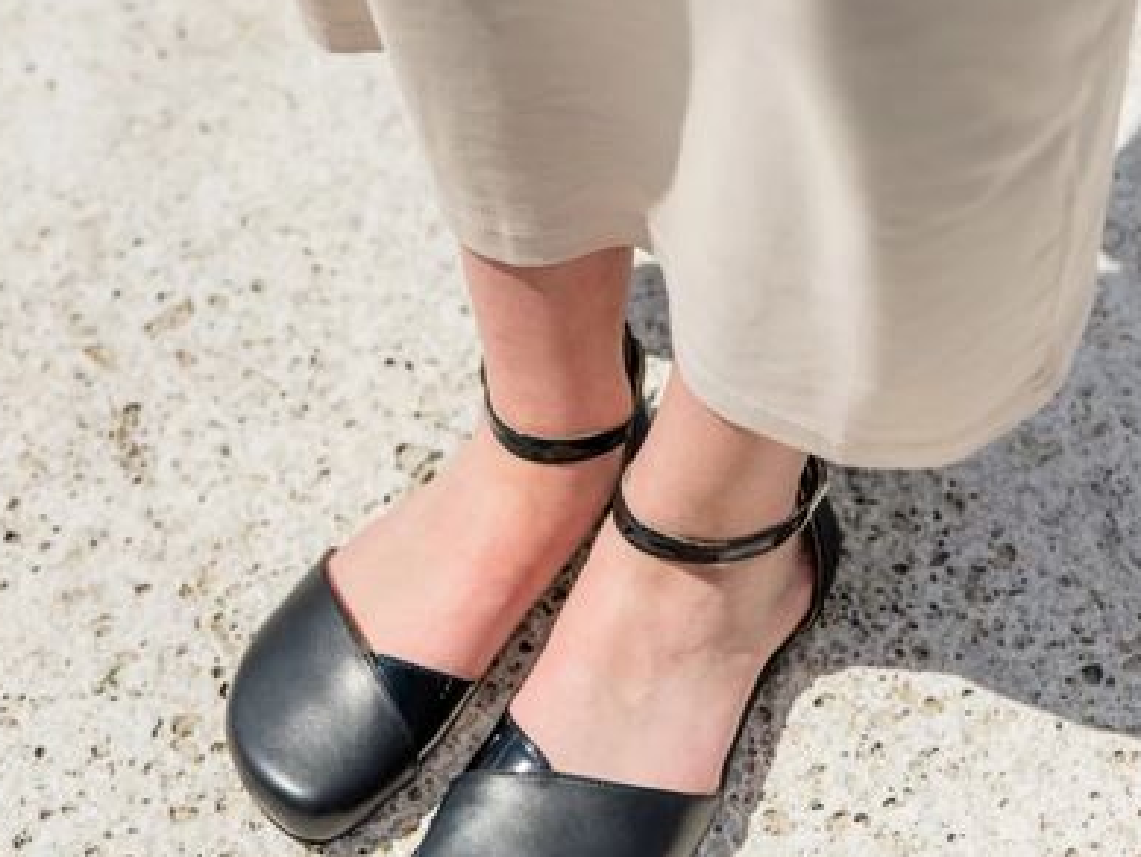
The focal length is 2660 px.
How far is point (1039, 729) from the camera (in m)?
0.956
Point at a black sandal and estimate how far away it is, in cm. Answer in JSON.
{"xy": [362, 694], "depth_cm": 94.6}
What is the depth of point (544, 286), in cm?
87.2
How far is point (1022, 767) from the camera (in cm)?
94.8
